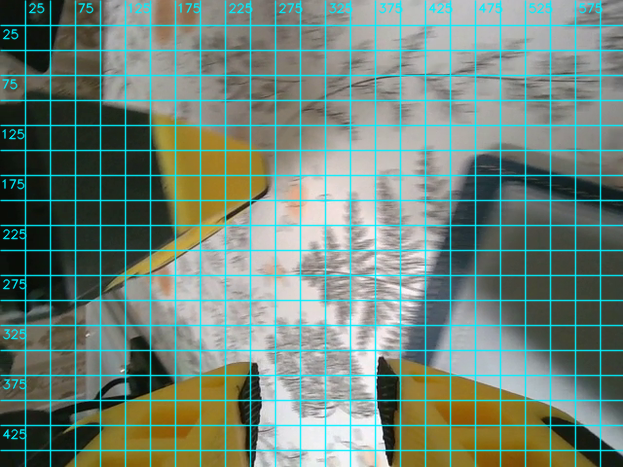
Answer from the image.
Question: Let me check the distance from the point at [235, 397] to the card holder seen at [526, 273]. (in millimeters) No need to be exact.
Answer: Straight-line distance, the point at [235, 397] to the card holder seen at [526, 273]: 90 millimetres.

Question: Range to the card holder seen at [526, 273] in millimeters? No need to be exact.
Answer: From the viewpoint of this photo, the card holder seen at [526, 273] is 112 millimetres away.

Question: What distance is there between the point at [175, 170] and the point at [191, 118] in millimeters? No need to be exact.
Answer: Between the point at [175, 170] and the point at [191, 118], the distance is 167 millimetres.

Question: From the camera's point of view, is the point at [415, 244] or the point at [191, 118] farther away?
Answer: Seen from the camera, of the point at [191, 118] and the point at [415, 244] the further one is the point at [191, 118].

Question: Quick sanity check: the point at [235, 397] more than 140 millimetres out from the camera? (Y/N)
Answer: N

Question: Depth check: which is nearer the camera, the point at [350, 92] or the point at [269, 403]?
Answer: Of the point at [350, 92] and the point at [269, 403], the one in front from the camera's view is the point at [350, 92].

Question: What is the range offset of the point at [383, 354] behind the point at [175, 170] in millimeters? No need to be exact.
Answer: Relative to the camera, the point at [383, 354] is deeper than the point at [175, 170] by 46 millimetres.

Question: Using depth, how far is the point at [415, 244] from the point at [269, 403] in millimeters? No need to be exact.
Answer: The straight-line distance between the point at [415, 244] and the point at [269, 403] is 139 millimetres.

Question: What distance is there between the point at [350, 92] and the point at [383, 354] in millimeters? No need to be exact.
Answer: The 3D distance between the point at [350, 92] and the point at [383, 354] comes to 107 millimetres.

